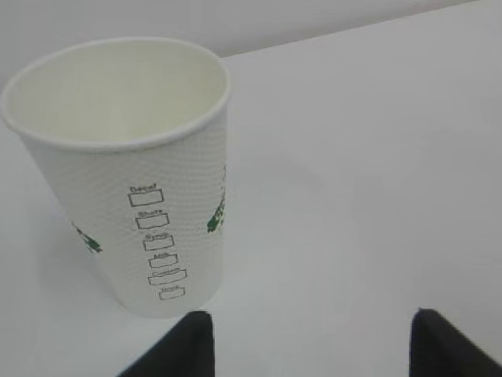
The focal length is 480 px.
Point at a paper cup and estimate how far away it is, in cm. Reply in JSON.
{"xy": [137, 177], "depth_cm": 17.6}
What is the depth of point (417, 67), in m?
0.471
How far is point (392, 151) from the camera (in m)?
0.366
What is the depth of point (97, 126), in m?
0.232
